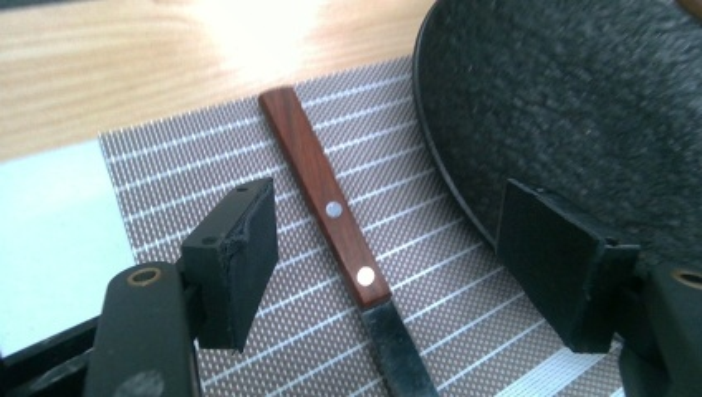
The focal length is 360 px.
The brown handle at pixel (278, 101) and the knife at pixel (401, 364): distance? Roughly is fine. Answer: 0.11 meters
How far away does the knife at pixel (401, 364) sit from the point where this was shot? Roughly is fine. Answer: 0.12 meters
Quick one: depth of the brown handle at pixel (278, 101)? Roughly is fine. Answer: 0.15 meters
